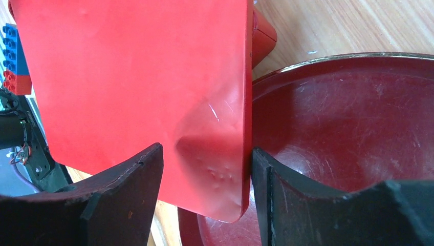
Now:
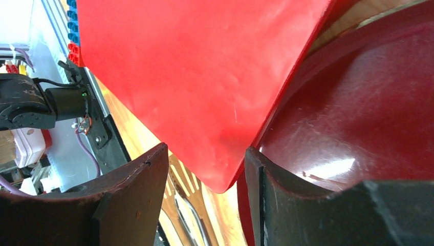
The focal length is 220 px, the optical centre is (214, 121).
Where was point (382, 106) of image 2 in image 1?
[288, 140]
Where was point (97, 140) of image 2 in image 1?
[37, 170]
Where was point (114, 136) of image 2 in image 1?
[57, 166]
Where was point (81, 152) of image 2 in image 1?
[17, 183]
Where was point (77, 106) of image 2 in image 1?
[14, 136]
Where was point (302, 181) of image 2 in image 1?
on the gripper
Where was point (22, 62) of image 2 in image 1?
out of view
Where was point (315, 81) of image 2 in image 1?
hidden
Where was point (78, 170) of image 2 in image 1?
hidden
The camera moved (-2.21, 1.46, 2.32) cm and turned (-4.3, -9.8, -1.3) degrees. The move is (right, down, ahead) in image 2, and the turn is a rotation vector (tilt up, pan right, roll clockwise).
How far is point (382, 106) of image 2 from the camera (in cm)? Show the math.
Same point in image 1: (288, 140)
Lens distortion: small
Without the rotation = (288, 140) rotated by (4.3, 9.8, 1.3) degrees = (332, 126)
Disparity in x = 332 - 382 = -50 px
Pixels from centre = 332 - 214 = 118 px
Depth = (focal length * move right - pixels from centre * move ahead) / disparity = (220 * (-2.21) - 118 * 2.32) / (-50) = (-486.2 - 273.76) / (-50) = -759.96 / (-50) = 15.2 cm
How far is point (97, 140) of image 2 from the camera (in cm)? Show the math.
Same point in image 1: (37, 170)
Lens distortion: small
Without the rotation = (37, 170) rotated by (4.3, 9.8, 1.3) degrees = (93, 145)
Disparity in y = 145 - 140 = 5 px, too small to triangulate
Estimated depth ≈ 43.5 cm
